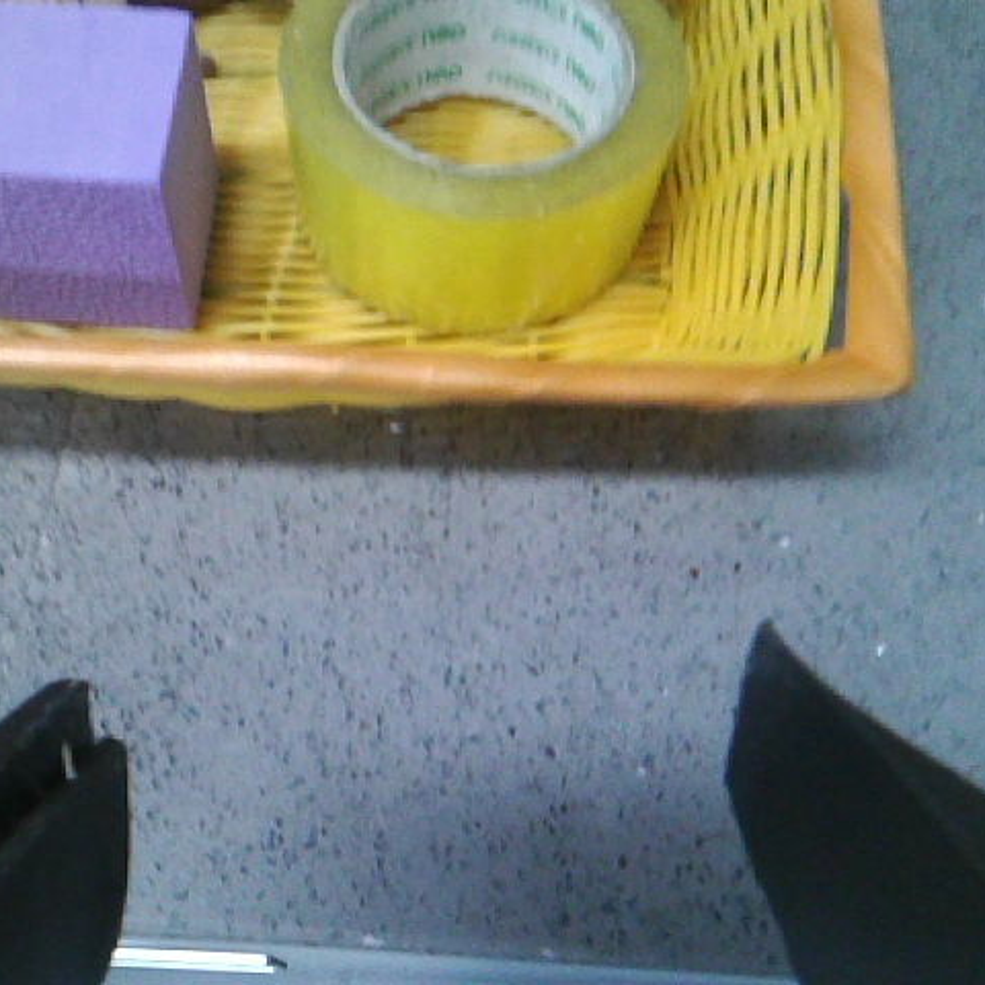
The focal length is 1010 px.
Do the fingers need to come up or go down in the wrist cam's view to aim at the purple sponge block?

Up

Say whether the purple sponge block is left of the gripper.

Yes

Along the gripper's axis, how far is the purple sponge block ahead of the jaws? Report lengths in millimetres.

~160 mm

